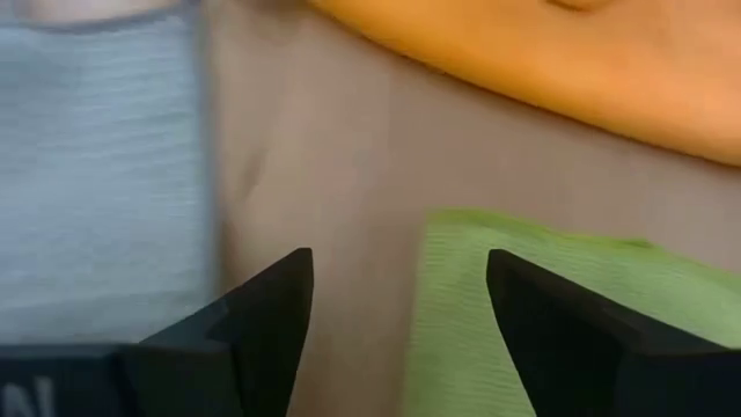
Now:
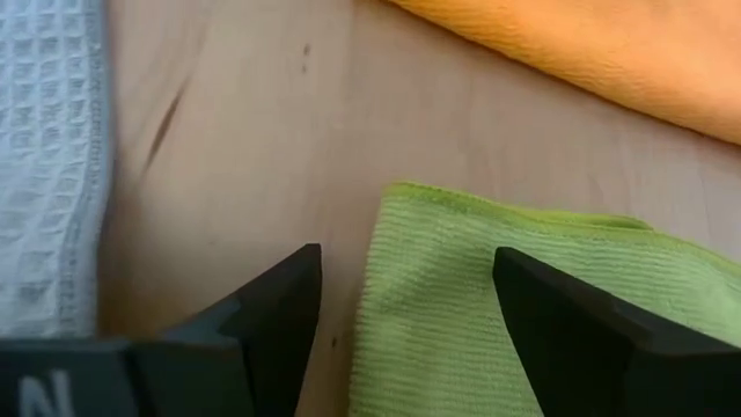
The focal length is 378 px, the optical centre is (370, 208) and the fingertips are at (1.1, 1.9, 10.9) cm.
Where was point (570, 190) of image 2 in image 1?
[592, 219]
